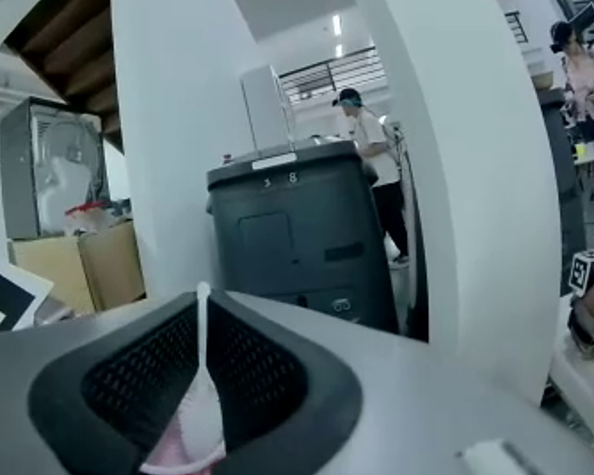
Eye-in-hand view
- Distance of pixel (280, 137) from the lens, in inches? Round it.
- approximately 77 in
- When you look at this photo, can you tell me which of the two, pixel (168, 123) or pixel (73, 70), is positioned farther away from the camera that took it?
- pixel (73, 70)
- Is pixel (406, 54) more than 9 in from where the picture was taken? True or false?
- true
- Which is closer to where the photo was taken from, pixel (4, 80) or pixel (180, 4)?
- pixel (180, 4)
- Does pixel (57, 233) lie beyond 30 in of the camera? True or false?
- true
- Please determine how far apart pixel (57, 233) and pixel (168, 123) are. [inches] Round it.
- approximately 38 in
